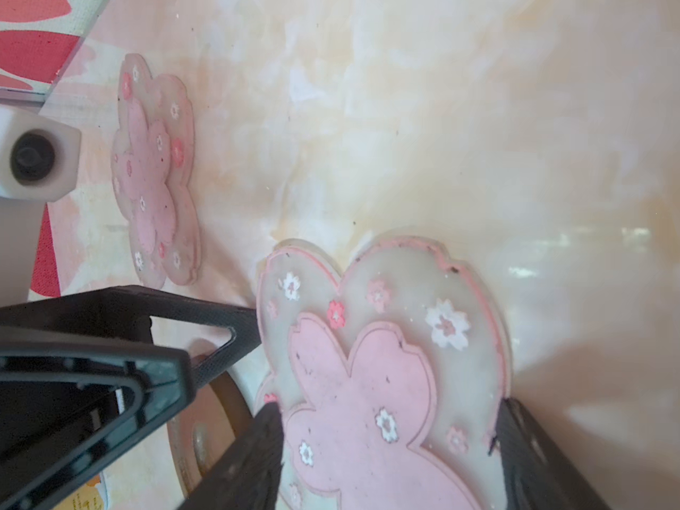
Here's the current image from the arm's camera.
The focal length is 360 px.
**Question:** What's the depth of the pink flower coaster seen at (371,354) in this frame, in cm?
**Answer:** 13.1 centimeters

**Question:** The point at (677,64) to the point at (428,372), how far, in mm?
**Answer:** 95 millimeters

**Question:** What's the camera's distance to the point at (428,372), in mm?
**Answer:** 114 millimeters

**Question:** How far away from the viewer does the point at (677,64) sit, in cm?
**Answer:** 5.7 centimeters

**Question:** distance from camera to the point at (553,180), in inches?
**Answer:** 3.0 inches

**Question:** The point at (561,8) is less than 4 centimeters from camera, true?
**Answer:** No

